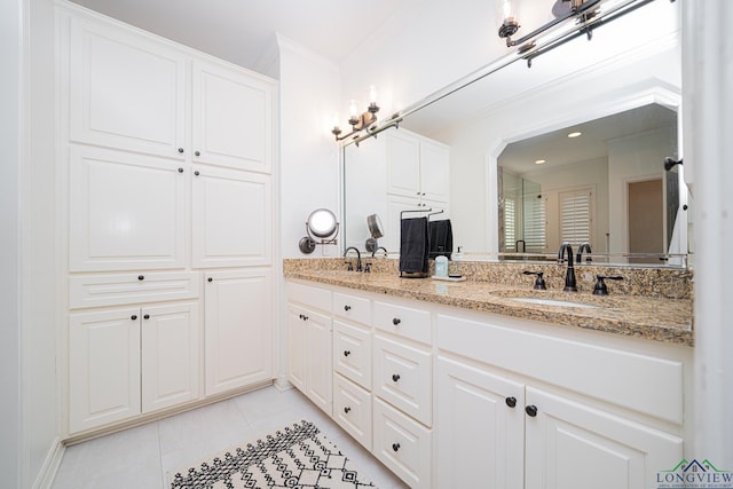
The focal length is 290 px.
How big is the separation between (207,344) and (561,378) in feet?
6.45

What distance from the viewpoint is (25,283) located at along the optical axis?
45.3 inches

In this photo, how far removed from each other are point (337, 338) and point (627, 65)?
5.72 feet

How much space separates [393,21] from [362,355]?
7.33 ft

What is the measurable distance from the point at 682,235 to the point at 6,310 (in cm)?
245

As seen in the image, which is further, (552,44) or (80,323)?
(80,323)

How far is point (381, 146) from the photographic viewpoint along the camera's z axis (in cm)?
221

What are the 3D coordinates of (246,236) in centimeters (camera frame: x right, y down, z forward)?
(-86, -6, 206)

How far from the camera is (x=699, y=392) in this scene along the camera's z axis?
512 mm

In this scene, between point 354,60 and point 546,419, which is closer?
point 546,419

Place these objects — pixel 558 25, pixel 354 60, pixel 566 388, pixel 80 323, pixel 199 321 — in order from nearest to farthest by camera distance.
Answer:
pixel 566 388, pixel 558 25, pixel 80 323, pixel 199 321, pixel 354 60

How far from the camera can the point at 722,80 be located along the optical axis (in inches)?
18.4

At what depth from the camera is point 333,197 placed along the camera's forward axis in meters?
2.53

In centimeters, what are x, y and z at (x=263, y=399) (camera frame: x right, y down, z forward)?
(-72, 109, 202)

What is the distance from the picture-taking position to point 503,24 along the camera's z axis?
4.38 feet

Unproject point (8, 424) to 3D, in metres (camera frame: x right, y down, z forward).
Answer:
(-1.31, 0.66, 1.05)

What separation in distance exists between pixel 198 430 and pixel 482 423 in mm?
1642

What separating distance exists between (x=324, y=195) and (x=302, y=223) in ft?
1.12

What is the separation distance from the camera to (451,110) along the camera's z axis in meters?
1.73

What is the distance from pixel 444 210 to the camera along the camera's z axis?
1764 mm

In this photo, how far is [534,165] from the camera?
1399 mm

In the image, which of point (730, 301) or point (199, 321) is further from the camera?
point (199, 321)

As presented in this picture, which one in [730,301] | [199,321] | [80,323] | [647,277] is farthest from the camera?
[199,321]
